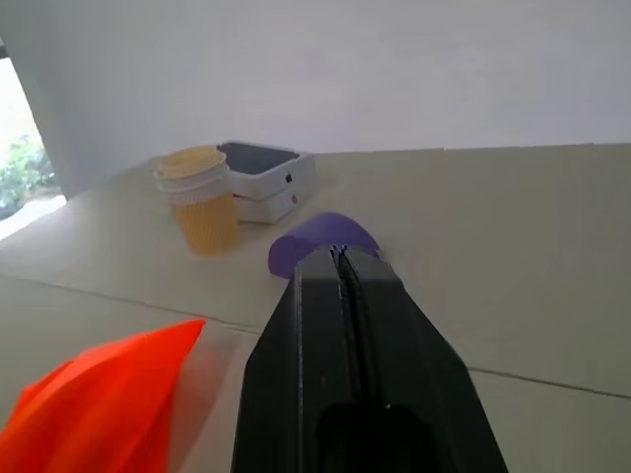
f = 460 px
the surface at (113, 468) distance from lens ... 236mm.
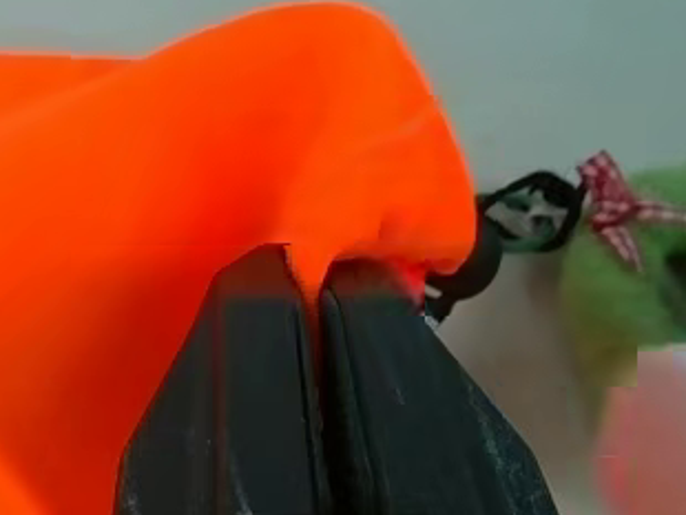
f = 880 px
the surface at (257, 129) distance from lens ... 108mm.
